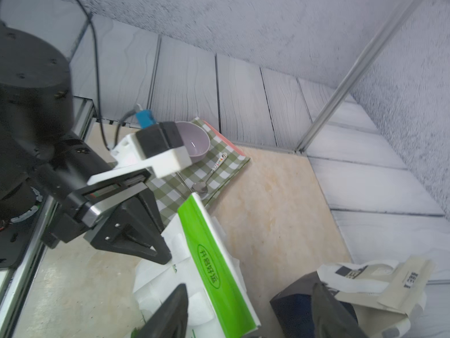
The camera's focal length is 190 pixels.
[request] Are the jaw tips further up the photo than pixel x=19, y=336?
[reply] Yes.
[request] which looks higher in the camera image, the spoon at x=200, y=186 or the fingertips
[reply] The spoon at x=200, y=186 is higher in the camera image.
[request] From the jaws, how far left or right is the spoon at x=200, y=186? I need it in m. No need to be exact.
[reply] 0.13 m to the left or so.
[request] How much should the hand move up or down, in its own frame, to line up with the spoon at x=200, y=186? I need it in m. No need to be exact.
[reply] It's 0.15 m down.
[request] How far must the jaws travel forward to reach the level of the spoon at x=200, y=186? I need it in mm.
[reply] Approximately 355 mm.
